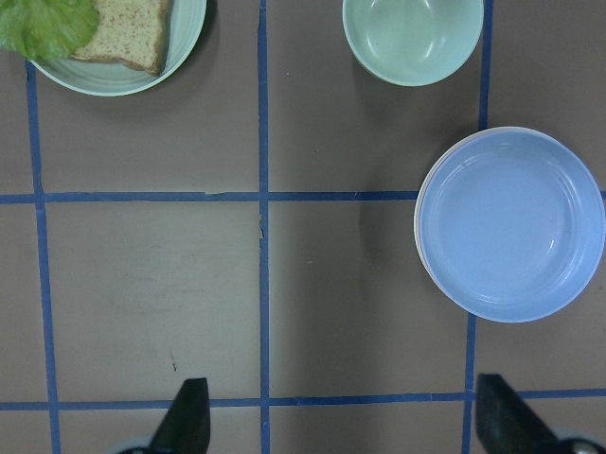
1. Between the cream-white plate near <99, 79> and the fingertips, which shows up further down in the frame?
the fingertips
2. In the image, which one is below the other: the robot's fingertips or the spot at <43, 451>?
the spot at <43, 451>
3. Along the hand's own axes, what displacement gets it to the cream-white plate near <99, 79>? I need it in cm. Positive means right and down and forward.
-22.5, -17.9, 31.1
